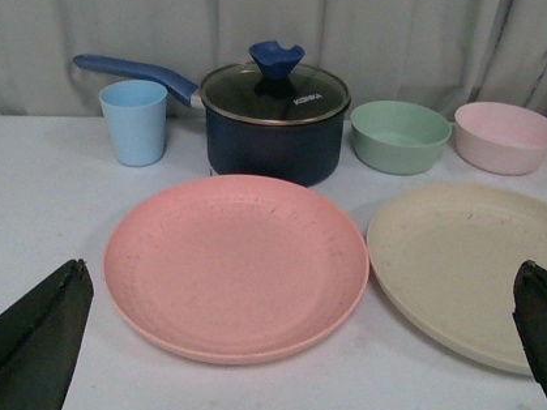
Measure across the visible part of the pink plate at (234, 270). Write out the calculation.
True span ≈ 21.8 cm
Edge pixels: (105, 269), (368, 269)
Span in pixels = 368 - 105 = 263 px
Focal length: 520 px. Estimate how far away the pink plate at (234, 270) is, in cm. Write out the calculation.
Distance from the camera = focal length × true span / span in pixels = 520 × 21.8 / 263 = 43.1 cm
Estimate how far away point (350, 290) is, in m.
0.42
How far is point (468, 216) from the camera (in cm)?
52.7
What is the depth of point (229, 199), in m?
0.54
